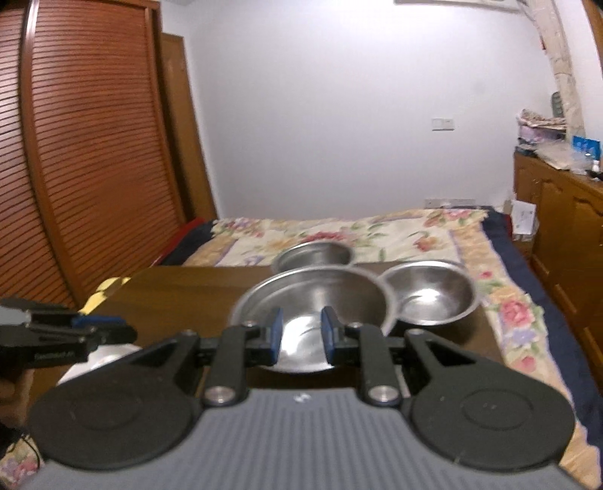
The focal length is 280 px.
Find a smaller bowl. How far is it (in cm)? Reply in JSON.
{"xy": [312, 256], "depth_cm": 44.9}
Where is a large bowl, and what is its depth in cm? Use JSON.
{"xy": [312, 301], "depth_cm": 33.1}
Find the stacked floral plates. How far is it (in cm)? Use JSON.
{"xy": [101, 356], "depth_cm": 27.5}
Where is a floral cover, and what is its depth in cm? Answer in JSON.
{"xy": [377, 230], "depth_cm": 121.0}
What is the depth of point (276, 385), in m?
0.25
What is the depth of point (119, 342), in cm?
20.1
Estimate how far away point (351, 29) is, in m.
1.47
